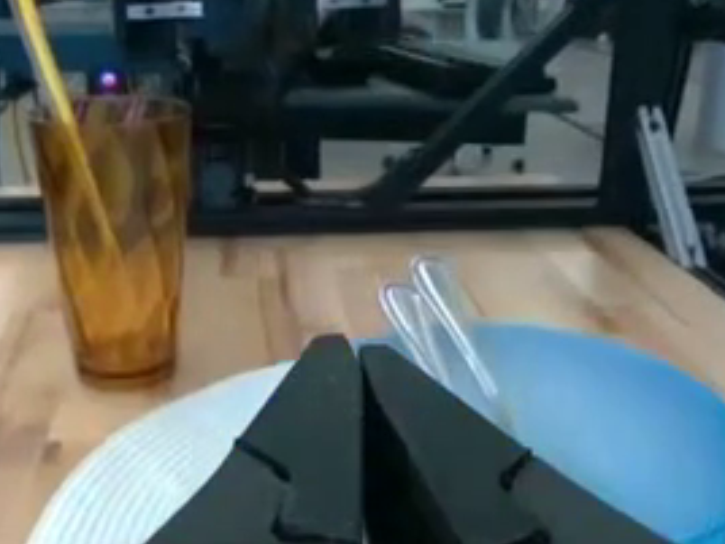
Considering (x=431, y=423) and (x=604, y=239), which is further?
(x=604, y=239)

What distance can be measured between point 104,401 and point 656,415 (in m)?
0.247

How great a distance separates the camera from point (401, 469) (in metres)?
0.081

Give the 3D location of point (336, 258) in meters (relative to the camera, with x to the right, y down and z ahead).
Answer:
(-0.018, -0.009, 0.583)

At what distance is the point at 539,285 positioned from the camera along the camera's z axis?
21.68 inches

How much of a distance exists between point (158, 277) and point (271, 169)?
265mm

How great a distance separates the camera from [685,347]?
1.591 feet

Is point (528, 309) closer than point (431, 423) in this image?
No

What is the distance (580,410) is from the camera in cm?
39.1

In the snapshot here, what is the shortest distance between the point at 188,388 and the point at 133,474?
0.252 ft

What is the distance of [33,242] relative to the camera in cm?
58.9

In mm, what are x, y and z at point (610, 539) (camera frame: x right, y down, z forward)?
(17, 19, 63)

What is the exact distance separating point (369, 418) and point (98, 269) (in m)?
0.351

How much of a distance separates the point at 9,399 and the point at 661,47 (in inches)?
20.77

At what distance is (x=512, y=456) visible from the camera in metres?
0.077

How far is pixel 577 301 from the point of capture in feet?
1.745

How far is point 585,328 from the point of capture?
0.499 m

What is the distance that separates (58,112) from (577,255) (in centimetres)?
35.4

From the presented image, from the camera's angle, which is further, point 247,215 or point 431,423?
point 247,215

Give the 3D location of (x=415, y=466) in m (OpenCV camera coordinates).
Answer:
(0.004, 0.017, 0.076)

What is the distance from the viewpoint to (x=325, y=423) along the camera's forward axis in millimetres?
82
